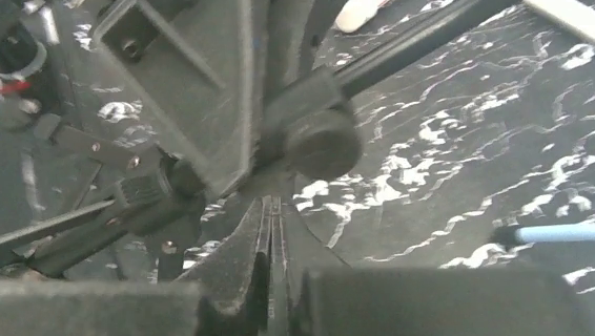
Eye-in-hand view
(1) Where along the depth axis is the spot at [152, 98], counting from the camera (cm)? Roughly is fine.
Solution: 16cm
